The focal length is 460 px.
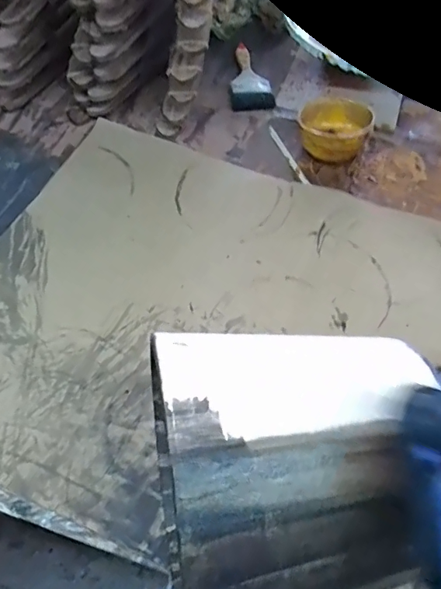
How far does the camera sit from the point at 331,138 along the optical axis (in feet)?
2.264

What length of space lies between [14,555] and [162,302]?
87.1cm

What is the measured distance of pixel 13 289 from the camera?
2.005ft

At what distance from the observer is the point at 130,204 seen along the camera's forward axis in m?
0.693

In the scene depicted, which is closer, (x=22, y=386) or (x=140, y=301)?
(x=22, y=386)

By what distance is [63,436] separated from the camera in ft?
1.704

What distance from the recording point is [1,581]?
1.066 metres

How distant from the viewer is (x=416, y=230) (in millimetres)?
666

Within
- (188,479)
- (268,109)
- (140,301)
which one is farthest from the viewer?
(268,109)

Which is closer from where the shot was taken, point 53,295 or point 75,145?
point 53,295

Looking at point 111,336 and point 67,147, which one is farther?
point 67,147

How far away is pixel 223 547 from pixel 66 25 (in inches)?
33.81

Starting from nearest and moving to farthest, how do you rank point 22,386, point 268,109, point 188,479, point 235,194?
point 188,479
point 22,386
point 235,194
point 268,109

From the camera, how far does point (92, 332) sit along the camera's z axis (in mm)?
588

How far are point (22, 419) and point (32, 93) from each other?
0.562 meters

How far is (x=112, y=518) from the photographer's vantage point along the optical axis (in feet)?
1.560

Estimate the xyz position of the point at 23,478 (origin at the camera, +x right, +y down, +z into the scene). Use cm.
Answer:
(-21.0, 19.6, 49.5)

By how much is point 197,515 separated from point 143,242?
0.467 m

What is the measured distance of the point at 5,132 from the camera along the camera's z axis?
763mm

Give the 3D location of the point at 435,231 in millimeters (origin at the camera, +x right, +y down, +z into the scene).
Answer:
(308, -90, 666)

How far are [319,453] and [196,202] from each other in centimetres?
49.9

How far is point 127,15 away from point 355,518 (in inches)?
27.65

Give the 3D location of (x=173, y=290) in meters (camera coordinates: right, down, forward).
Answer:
(-0.063, -0.006, 0.627)
